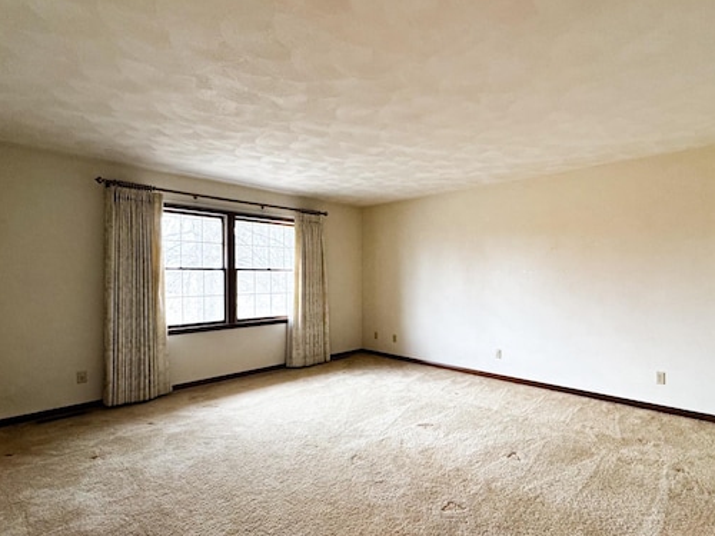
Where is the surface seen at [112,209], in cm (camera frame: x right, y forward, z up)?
(-243, 429, 57)

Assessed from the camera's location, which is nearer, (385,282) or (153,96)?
(153,96)

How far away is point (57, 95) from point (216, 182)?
7.52 feet

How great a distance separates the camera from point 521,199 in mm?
4718

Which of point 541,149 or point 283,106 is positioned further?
point 541,149

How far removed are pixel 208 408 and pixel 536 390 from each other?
3582 mm

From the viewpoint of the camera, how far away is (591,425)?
10.6 ft

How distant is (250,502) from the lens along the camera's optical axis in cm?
231

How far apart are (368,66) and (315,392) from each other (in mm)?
3437

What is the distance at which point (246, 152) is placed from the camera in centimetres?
392

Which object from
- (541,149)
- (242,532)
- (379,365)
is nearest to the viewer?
(242,532)

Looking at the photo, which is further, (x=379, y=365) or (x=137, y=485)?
(x=379, y=365)

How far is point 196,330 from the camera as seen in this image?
4865 mm

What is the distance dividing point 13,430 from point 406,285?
459 centimetres

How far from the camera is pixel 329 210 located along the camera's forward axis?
249 inches

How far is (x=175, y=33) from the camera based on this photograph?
2.06 meters

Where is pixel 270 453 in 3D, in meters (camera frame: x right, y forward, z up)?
(-0.64, 2.97, -1.41)

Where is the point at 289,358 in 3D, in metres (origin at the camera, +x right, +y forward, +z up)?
(-0.94, 5.68, -1.31)

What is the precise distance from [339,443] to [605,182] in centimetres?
373

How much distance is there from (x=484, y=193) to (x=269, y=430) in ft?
12.5

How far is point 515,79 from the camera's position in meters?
2.33

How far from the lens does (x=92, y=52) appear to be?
7.42 ft

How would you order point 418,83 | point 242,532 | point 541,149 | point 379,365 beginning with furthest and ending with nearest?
point 379,365
point 541,149
point 418,83
point 242,532
